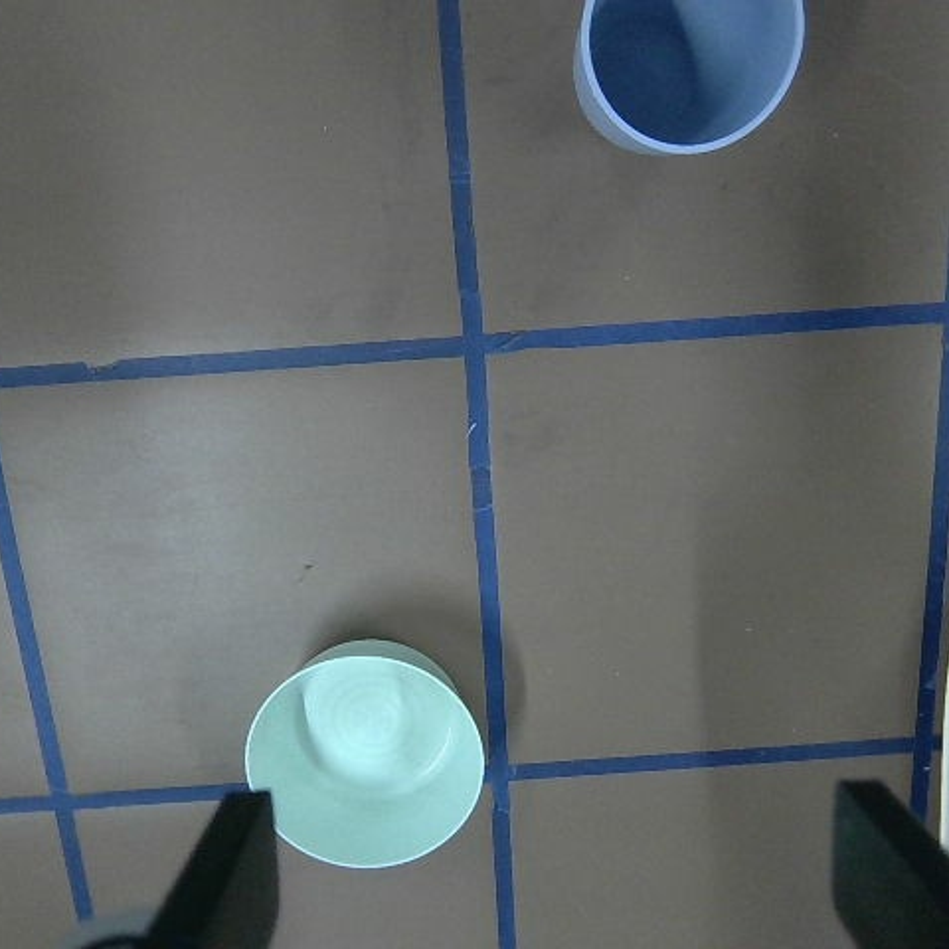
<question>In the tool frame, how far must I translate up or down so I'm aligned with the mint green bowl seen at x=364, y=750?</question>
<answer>Down 13.0 centimetres.</answer>
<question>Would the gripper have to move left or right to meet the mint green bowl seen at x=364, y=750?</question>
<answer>Left.</answer>
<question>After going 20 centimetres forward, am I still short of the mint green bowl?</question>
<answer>Yes.</answer>
